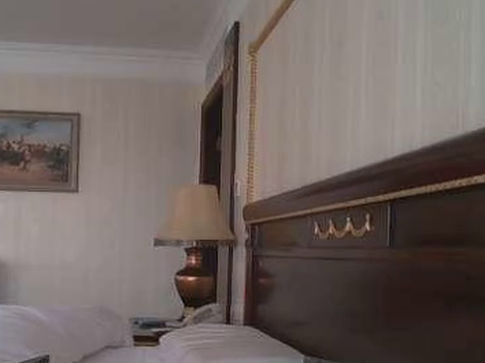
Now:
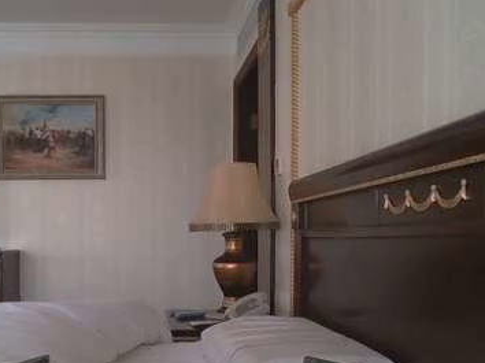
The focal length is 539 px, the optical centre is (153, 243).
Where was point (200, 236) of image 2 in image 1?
[164, 250]
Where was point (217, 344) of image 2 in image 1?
[173, 348]
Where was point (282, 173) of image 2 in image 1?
[239, 195]
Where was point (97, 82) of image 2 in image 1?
[74, 101]
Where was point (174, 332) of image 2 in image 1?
[136, 337]
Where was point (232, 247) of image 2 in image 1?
[192, 261]
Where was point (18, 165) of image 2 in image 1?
out of view
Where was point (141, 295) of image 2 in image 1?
[109, 303]
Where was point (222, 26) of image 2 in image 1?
[193, 54]
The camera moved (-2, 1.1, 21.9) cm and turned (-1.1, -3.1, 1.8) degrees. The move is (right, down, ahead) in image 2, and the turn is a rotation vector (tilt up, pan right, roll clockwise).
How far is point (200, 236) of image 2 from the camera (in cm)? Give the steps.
Match in image 1: (164, 250)
Lens distortion: small
Corrected for the turn = (164, 250) rotated by (1.1, 3.1, -1.8) degrees = (193, 239)
Parallax in x = 193 − 200 = -7 px, too small to triangulate
Depth ≈ 388.1 cm
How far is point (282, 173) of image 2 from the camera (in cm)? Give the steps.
Match in image 1: (239, 195)
Lens distortion: small
Corrected for the turn = (239, 195) rotated by (1.1, 3.1, -1.8) degrees = (268, 181)
Parallax in x = 268 − 282 = -14 px
Pixels from centre = 268 − 153 = 115 px
Depth = (focal length × move right − pixels from centre × move ahead) ÷ parallax = (539 × (-2) − 115 × 21.9) ÷ (-14) = (-1078 − 2518.5) ÷ (-14) = -3596.5 ÷ (-14) = 256.9 cm
